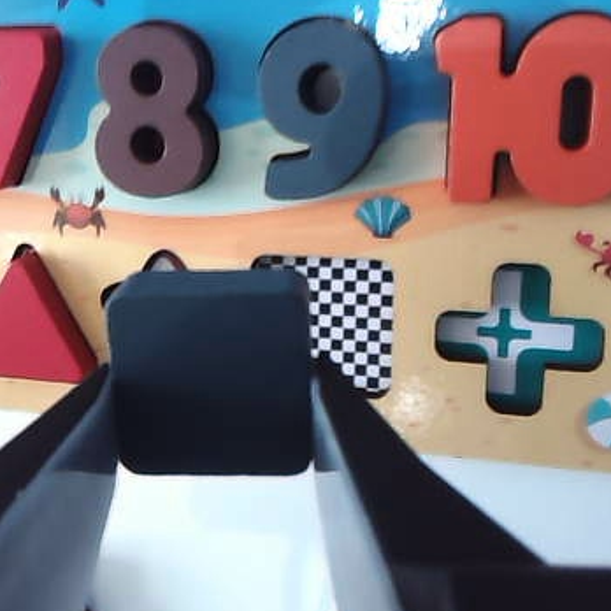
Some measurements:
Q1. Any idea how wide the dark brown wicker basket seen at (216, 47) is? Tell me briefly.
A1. There isn't a dark brown wicker basket in this view.

